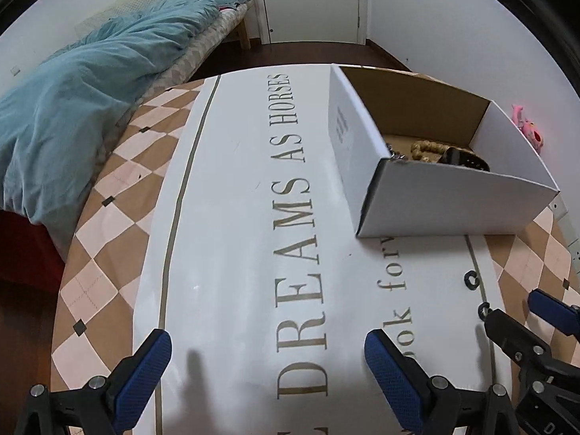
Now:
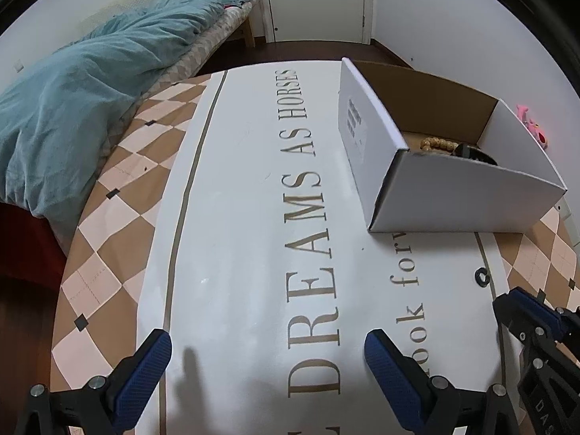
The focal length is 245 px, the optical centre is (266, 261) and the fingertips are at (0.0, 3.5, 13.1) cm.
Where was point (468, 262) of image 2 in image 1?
[457, 265]
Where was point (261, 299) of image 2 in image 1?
[251, 304]
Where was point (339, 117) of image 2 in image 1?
[329, 123]
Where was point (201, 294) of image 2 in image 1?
[193, 300]
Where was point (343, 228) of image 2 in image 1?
[331, 234]
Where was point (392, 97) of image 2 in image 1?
[381, 102]
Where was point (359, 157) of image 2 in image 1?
[346, 164]
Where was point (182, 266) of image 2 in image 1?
[175, 273]
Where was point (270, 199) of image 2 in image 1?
[260, 206]
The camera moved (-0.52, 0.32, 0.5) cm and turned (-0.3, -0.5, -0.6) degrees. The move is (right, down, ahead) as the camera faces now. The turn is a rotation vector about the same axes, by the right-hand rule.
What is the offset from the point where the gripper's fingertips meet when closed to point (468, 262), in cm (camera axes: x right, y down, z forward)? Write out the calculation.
Match in image 1: (457, 265)
Lens distortion: too large to triangulate
Depth by eye ≈ 12.9 cm
Right of the camera ≈ 14.3 cm
Down from the camera ≈ 0.1 cm
From the fingertips = (right, down, depth) - fingertips = (14.3, 0.1, 12.9) - (0.0, 3.5, 13.1) = (14.3, -3.4, -0.2) cm
Would closing now pinch that exact spot? no
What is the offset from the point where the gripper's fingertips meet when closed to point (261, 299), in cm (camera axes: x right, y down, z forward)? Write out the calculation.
Match in image 1: (251, 304)
Lens distortion: small
Without the rotation = (251, 304) rotated by (0.3, 0.5, 0.6) degrees = (253, 303)
Parallax in x = 253 - 261 = -8 px, too small to triangulate
Depth by eye ≈ 13.8 cm
Right of the camera = (x - centre x) · depth / focal length = (261 - 266) · 13.8 / 245 = -0.3 cm
Down from the camera = (y - centre y) · depth / focal length = (299 - 261) · 13.8 / 245 = 2.1 cm
From the fingertips = (right, down, depth) - fingertips = (-0.3, 2.1, 13.8) - (0.0, 3.5, 13.1) = (-0.3, -1.4, 0.7) cm
Would closing now pinch that exact spot? maybe
